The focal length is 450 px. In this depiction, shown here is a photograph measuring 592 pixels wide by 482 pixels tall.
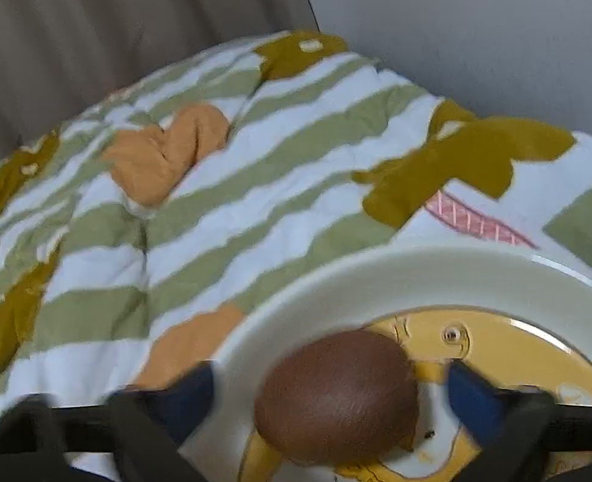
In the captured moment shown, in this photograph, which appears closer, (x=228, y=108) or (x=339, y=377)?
(x=339, y=377)

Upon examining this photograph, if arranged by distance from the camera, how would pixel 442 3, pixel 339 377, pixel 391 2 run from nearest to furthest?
pixel 339 377
pixel 442 3
pixel 391 2

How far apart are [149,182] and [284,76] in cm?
33.4

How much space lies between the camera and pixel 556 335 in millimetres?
170

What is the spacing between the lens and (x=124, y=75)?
111.8cm

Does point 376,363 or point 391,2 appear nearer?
point 376,363

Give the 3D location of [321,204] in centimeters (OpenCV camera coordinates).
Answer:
(2.6, -3.9, 48.0)

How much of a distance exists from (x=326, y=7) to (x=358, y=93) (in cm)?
52.0

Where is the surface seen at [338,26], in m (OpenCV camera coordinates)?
(0.098, -0.543, 1.057)

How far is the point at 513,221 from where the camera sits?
232mm

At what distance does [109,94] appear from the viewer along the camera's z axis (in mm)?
1119

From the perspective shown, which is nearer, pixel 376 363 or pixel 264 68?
pixel 376 363

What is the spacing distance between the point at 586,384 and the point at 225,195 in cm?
53.5

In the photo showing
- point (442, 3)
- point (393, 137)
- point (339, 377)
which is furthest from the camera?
point (442, 3)

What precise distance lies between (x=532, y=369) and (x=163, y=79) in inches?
39.64

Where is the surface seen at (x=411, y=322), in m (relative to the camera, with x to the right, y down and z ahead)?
(0.051, 0.036, 0.196)

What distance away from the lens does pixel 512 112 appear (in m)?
0.72

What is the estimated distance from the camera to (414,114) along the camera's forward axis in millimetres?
597

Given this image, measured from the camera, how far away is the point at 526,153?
37.7 cm

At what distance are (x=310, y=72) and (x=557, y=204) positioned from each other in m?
0.55

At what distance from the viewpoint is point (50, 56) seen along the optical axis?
38.71 inches

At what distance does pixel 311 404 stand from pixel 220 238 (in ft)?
1.43

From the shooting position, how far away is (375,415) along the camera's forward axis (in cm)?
14.1
